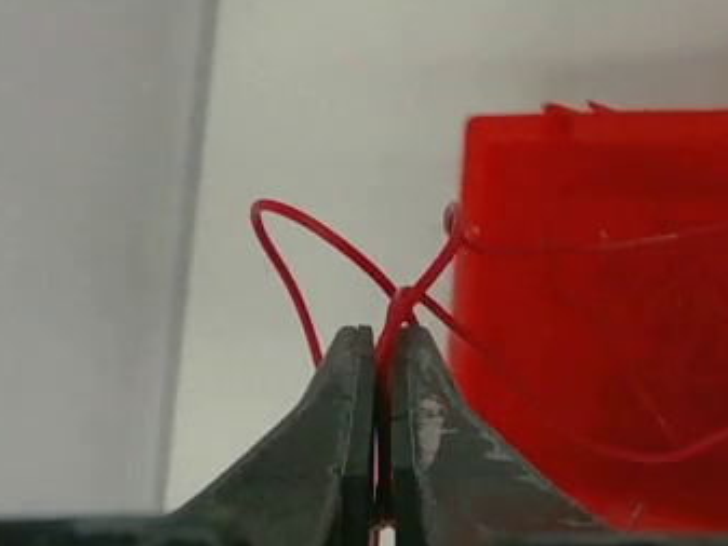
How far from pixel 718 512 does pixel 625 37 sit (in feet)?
0.561

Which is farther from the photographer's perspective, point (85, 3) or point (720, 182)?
point (85, 3)

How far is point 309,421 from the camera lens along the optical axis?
102mm

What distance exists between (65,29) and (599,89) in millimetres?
262

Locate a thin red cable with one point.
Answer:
(405, 303)

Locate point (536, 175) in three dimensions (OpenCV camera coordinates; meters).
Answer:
(0.054, -0.031, 0.291)

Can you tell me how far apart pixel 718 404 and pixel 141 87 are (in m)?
0.328

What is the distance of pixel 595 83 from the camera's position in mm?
349

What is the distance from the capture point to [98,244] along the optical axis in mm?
486

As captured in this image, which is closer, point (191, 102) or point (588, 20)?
point (588, 20)

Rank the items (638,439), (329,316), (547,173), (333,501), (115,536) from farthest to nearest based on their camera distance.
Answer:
(329,316) > (638,439) > (547,173) > (333,501) > (115,536)

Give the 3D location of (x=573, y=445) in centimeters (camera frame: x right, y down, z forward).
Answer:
(7.3, 5.9, 32.4)

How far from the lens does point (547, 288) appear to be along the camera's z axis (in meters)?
0.318

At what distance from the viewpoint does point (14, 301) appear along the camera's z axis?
0.457m

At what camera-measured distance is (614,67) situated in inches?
13.51

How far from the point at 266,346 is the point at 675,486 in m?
0.220

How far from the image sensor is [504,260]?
29.9 centimetres

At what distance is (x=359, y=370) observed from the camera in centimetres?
12.0
